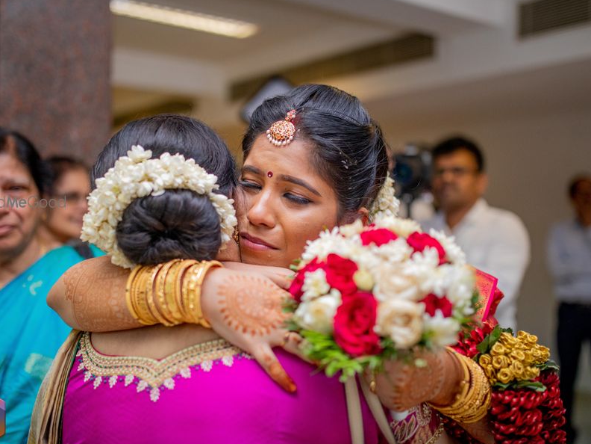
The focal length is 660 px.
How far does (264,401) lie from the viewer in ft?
3.64

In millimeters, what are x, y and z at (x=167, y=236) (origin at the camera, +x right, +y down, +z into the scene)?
(-229, 26, 1182)

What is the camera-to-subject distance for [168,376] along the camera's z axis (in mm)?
1149

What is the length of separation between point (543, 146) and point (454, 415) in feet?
23.3

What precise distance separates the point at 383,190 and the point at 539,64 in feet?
13.7

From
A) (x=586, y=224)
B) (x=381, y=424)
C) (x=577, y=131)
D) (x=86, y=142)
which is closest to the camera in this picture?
(x=381, y=424)

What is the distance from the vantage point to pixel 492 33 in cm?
564

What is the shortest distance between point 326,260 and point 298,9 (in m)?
5.74

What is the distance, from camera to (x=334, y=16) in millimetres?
6562

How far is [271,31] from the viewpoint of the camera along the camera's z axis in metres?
7.25

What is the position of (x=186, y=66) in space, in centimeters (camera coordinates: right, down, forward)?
(-144, -204, 867)

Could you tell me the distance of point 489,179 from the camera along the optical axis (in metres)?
8.33

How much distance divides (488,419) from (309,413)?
0.42 meters

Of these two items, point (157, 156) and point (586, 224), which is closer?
point (157, 156)

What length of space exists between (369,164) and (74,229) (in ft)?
6.86

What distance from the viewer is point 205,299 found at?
1117mm

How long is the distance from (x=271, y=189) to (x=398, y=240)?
0.49m

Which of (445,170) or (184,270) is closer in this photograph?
(184,270)

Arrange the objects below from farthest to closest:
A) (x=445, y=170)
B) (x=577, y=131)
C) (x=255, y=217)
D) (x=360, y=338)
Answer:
(x=577, y=131) → (x=445, y=170) → (x=255, y=217) → (x=360, y=338)

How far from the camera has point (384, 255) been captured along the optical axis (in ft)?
3.40

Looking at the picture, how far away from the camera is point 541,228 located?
7.81 metres

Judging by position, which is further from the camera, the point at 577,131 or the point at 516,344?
the point at 577,131

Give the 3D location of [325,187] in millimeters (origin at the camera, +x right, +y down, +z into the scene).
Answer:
(68, -79, 1499)
